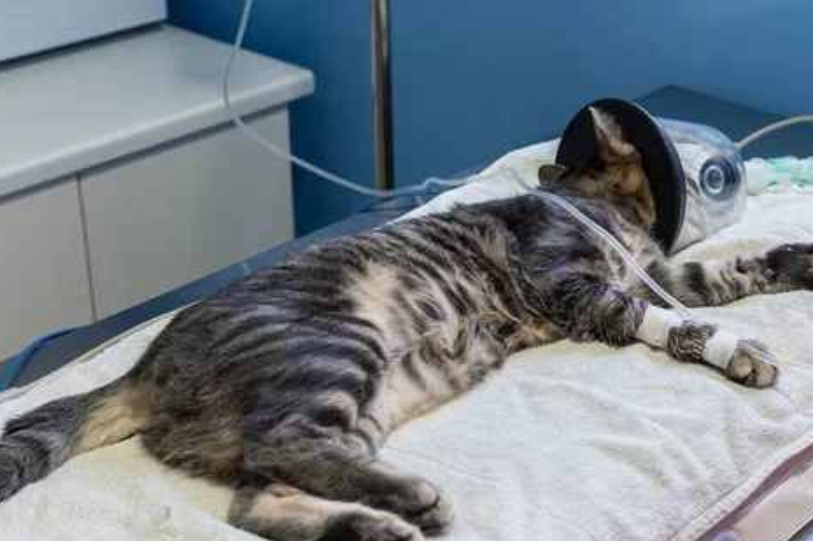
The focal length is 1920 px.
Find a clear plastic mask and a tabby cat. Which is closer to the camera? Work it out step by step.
Clear plastic mask: at (706, 179), depth: about 162.4 cm
Tabby cat: at (374, 358), depth: about 144.1 cm
Compare the depths: 144.1 < 162.4
Closer: tabby cat
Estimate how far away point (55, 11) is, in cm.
211.7
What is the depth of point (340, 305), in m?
1.470
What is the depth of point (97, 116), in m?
1.985
